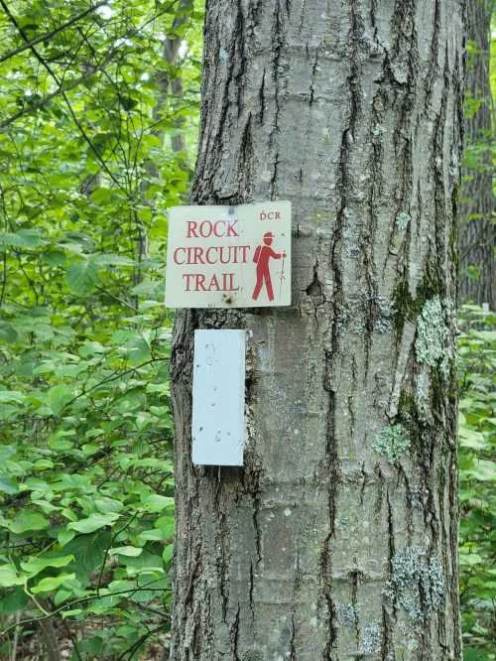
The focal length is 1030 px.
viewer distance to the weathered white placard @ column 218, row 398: 122 centimetres.
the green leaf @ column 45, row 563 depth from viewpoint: 148 centimetres.
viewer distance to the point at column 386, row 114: 123 centimetres.
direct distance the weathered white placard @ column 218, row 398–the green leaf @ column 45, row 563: 44 centimetres.
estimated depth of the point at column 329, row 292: 121 centimetres.
